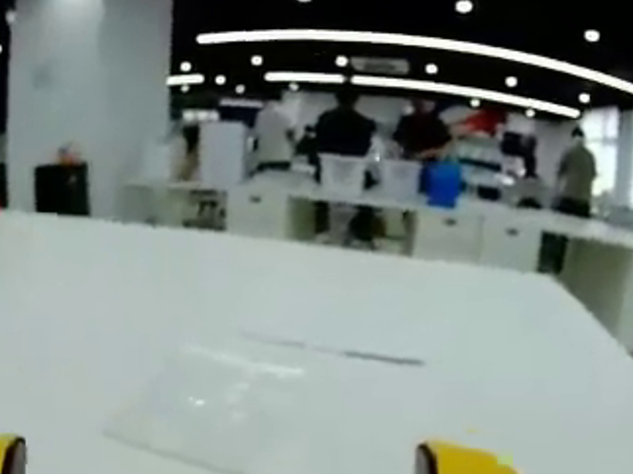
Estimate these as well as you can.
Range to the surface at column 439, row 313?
Approximately 0.753 m.

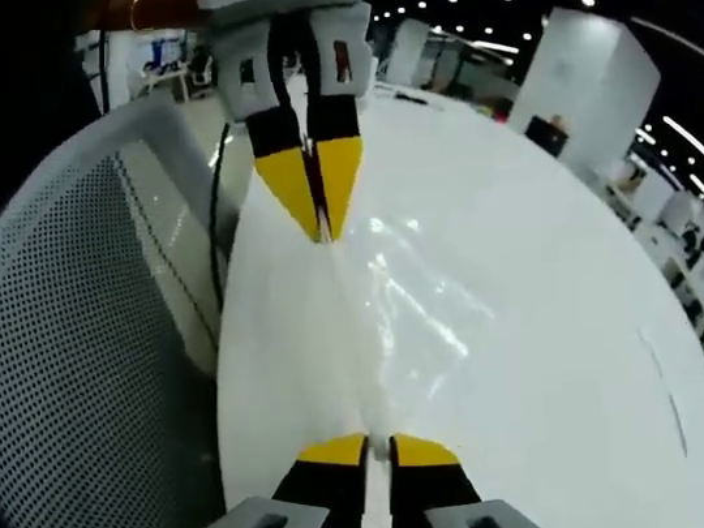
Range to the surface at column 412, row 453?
Approximately 0.077 m.

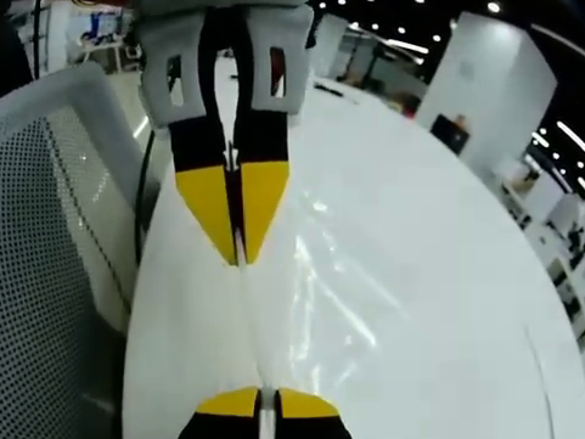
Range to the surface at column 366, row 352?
Approximately 0.182 m.

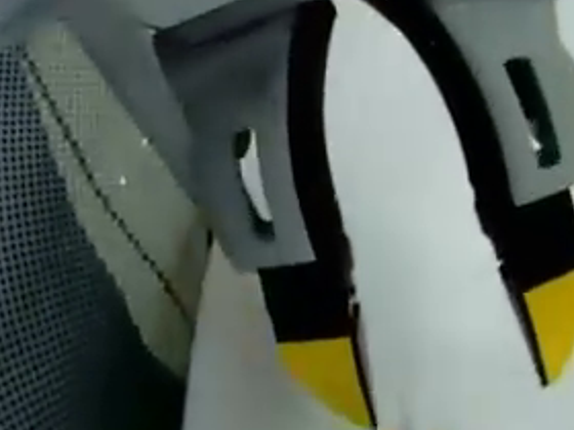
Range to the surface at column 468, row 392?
Approximately 0.164 m.

